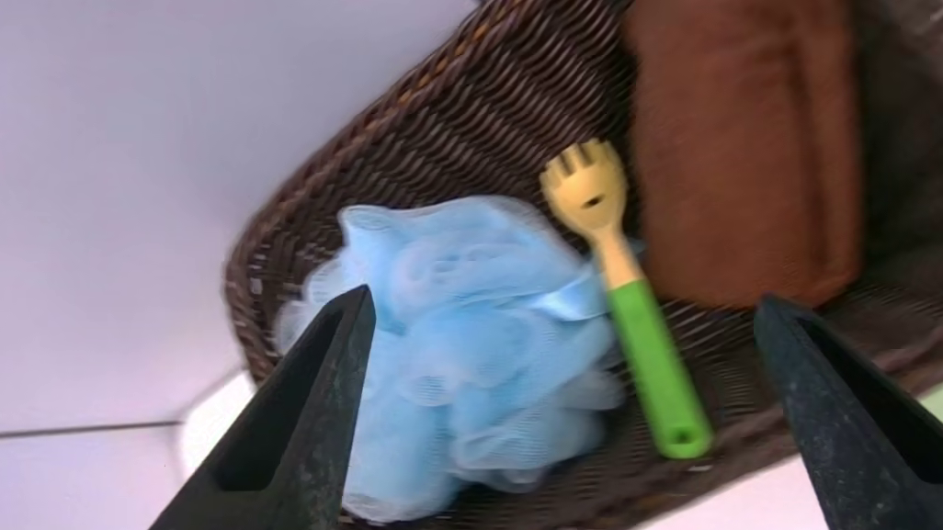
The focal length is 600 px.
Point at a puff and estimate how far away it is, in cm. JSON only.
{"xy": [471, 346], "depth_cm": 22.6}
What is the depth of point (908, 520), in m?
0.075
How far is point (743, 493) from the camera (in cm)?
27.8
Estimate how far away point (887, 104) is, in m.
0.188
